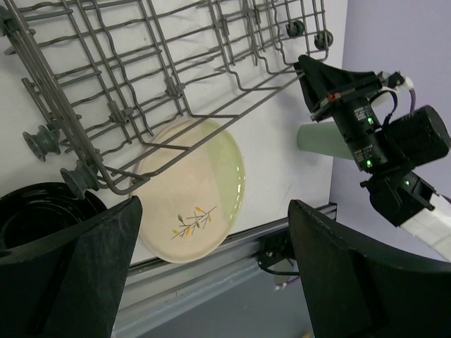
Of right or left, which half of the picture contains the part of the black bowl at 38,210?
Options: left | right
left
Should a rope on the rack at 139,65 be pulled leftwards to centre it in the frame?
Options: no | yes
no
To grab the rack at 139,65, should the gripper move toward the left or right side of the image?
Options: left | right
left
